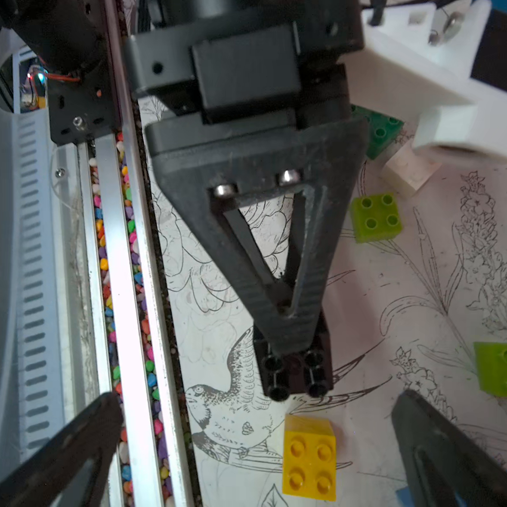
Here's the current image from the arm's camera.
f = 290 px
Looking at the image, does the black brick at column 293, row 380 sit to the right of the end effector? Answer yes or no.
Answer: Yes.
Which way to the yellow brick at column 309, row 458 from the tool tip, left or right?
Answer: Right.
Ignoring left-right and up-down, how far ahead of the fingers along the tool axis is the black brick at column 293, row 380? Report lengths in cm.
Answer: 2.4cm.
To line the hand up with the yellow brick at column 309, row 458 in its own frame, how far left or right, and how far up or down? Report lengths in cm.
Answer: Right 3.1cm / down 10.0cm.
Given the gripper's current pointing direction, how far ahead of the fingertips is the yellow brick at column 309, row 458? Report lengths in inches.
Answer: 1.6in.
